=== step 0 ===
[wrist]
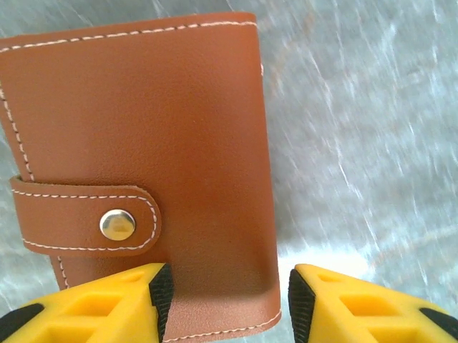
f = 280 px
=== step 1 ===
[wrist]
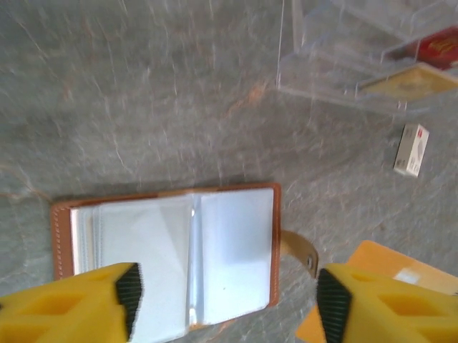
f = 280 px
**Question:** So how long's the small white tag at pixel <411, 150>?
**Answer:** Somewhere around 2.4in.

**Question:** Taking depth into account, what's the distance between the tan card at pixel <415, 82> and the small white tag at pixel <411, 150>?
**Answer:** Close to 3.7in.

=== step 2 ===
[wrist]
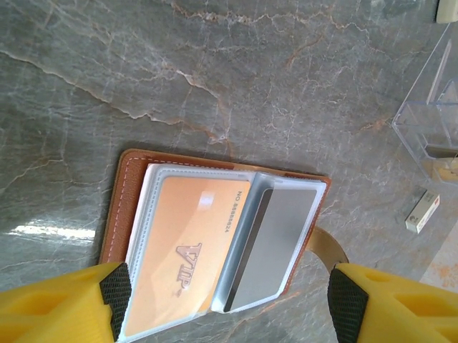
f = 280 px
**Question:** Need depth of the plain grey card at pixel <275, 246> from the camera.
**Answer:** The plain grey card at pixel <275, 246> sits about 7.4in away.

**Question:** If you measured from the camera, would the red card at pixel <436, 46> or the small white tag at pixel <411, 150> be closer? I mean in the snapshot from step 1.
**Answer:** The red card is nearer the lens.

